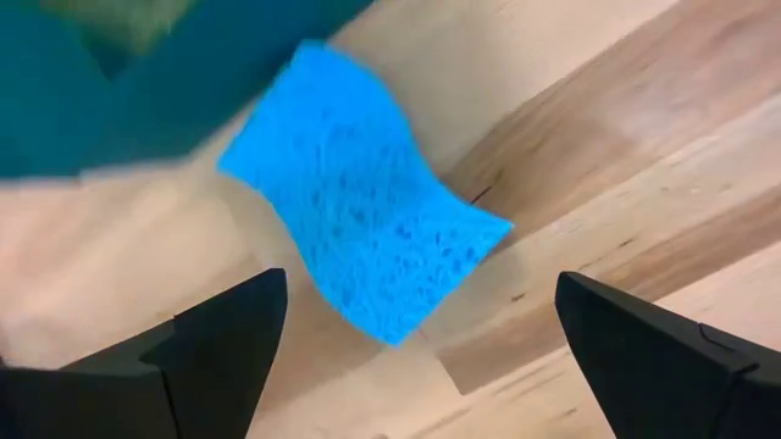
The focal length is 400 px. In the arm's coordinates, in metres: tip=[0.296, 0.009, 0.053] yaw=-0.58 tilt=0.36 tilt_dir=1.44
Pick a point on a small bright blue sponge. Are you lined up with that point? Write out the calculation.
Small bright blue sponge: at (360, 239)
Going straight down, the gripper lands at: (437, 271)
Error right in the picture ≈ -0.029 m
Error up in the picture ≈ 0.012 m
Picture right, in the arm's axes = (cos(yaw), sin(yaw)) = (cos(-0.58), sin(-0.58)) = (0.836, -0.548)
Picture up, in the arm's axes = (-sin(yaw), cos(yaw)) = (0.548, 0.836)
Move = error right × picture right + error up × picture up = -0.029 × (0.836, -0.548) + 0.012 × (0.548, 0.836) = (-0.018, 0.026) m
Goal = tip + move = (0.296, 0.009) + (-0.018, 0.026) = (0.278, 0.035) m
Distance to move = √((-0.018)² + 0.026²) = 0.032 m
Lined up (within 0.02 m)? 0.032 ≥ 0.02, so no
